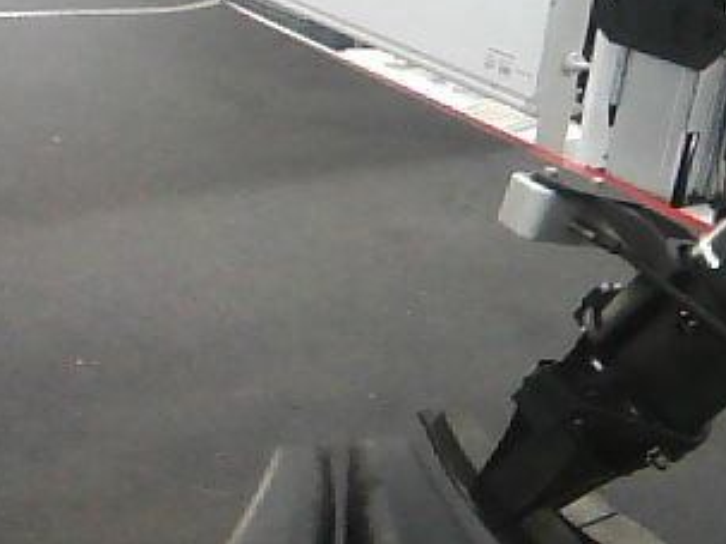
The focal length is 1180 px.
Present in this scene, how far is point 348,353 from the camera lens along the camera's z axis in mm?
774

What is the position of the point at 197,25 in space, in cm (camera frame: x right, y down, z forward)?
(-22.1, -32.9, 155.7)

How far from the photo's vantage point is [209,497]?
613 mm

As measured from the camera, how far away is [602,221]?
1.561 ft

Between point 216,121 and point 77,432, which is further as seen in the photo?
point 216,121

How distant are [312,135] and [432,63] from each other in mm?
291

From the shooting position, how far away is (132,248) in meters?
0.88

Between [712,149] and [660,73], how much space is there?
0.498ft

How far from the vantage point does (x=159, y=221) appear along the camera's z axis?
0.94 meters

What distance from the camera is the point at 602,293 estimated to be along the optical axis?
497 mm

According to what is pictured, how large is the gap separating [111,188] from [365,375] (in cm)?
34.9

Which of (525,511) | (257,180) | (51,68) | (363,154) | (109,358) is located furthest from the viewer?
(51,68)

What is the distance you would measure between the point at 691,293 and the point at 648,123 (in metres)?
1.47

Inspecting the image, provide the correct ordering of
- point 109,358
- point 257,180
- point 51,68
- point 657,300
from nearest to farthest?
point 657,300 < point 109,358 < point 257,180 < point 51,68

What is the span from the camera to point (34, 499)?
1.939 feet

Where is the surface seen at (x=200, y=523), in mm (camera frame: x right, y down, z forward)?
(-81, 125, 591)

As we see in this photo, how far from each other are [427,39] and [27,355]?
82.9 centimetres

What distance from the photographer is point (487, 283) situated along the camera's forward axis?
2.972 ft

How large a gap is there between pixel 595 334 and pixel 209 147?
2.245 ft

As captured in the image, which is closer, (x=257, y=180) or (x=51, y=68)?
(x=257, y=180)

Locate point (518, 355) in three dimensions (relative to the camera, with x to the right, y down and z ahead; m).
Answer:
(0.105, 0.056, 0.800)

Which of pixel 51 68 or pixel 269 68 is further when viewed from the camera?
pixel 269 68

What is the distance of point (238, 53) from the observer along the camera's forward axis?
1.45 m
